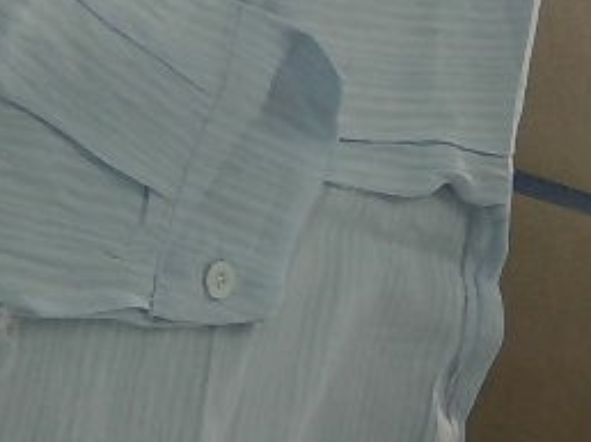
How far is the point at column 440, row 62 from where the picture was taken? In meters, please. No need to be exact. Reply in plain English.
Roughly 0.43 metres from the viewpoint.

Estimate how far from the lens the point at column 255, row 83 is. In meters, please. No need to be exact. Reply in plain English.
Depth: 0.36 metres.

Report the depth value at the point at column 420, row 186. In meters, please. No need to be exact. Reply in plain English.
Approximately 0.43 metres.

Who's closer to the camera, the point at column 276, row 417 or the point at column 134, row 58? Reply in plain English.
the point at column 134, row 58

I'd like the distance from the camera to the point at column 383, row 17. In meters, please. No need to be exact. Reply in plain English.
Its depth is about 0.41 metres.

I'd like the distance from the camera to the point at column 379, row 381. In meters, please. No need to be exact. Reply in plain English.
The camera is 0.43 metres from the point at column 379, row 381.

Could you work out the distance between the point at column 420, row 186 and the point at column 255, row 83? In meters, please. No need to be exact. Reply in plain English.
Best guess: 0.10 metres.

